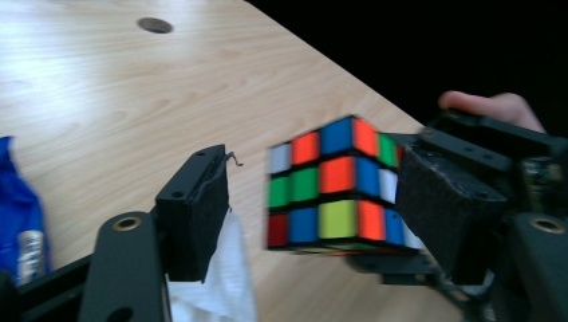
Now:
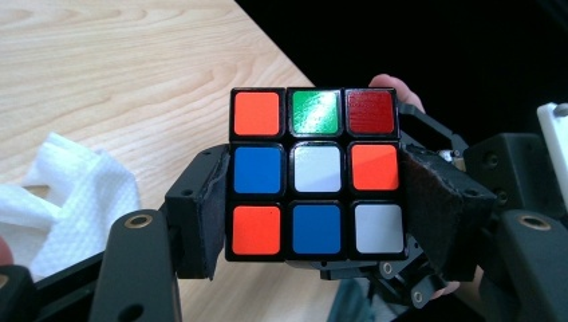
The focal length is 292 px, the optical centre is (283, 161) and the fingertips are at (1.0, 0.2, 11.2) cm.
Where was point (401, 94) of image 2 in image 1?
[472, 108]
